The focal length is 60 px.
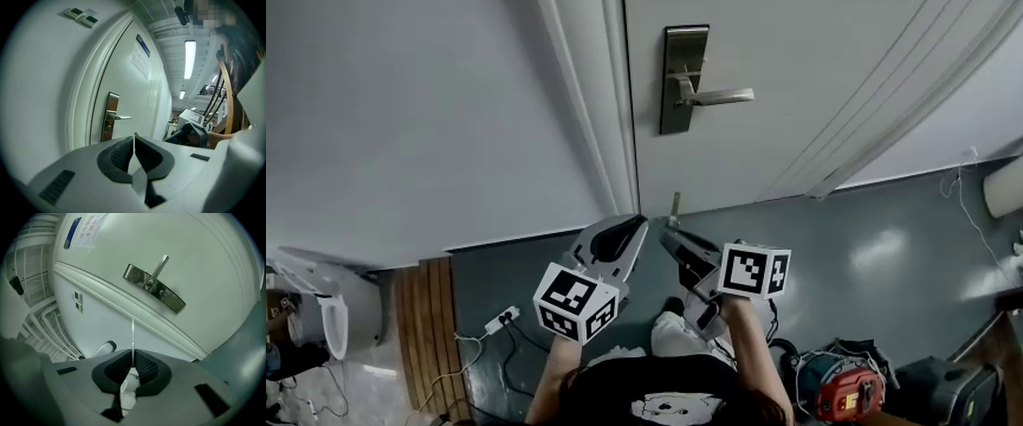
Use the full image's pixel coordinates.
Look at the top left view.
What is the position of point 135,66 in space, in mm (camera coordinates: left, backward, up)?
(-19, -462, 322)

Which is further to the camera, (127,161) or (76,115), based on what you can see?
(76,115)

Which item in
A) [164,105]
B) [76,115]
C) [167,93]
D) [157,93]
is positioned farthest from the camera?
[167,93]

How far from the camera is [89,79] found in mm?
222

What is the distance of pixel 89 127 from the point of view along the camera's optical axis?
0.26m

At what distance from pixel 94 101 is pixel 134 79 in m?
0.34

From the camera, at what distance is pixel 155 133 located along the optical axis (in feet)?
4.17

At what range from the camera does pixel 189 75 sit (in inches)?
48.88

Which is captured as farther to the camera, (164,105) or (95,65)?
(164,105)

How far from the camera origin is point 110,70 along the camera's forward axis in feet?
1.01

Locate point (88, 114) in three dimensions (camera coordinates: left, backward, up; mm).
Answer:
(202, -248, -40)

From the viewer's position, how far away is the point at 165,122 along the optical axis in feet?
7.64

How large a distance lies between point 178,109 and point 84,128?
5038 mm

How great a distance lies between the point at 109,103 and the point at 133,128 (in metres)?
0.34

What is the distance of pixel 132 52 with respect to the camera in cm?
41.1

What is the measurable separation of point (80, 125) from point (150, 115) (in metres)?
0.74

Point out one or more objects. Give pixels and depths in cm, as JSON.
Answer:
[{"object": "lock plate", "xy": [109, 117], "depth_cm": 32.4}]
